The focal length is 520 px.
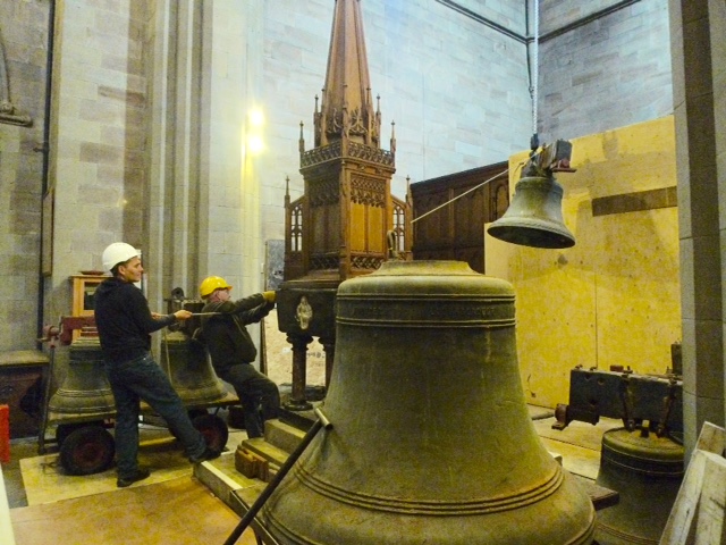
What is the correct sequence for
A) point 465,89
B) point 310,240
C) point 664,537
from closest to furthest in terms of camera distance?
point 664,537 → point 310,240 → point 465,89

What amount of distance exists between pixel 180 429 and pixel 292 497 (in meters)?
2.63

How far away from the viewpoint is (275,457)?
127 inches

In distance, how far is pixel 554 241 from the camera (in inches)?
130

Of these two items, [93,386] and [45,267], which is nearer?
[93,386]

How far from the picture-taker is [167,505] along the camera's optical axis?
10.5 ft

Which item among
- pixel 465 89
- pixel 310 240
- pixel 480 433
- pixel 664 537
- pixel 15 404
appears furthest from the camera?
pixel 465 89

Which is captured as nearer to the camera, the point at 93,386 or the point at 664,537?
the point at 664,537

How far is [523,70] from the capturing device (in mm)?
11539

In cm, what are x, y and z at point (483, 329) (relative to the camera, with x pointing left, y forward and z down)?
(-36, 156, 17)

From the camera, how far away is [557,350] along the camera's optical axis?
477 cm

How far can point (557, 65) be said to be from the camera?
36.2 ft

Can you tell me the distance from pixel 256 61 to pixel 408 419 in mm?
6186

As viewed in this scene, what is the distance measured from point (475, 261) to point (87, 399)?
205 inches

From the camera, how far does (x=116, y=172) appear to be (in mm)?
6043

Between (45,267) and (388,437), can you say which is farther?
(45,267)

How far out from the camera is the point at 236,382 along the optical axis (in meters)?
4.49

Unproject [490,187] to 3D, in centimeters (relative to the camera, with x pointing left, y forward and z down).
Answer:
(-179, 726, -118)

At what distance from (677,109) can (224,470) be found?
3.21 meters

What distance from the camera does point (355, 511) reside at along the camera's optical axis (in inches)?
54.9

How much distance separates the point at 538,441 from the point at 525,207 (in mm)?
1747

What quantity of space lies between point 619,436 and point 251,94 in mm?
5571

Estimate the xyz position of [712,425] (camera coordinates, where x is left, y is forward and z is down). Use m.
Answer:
(-1.28, 1.90, 0.56)
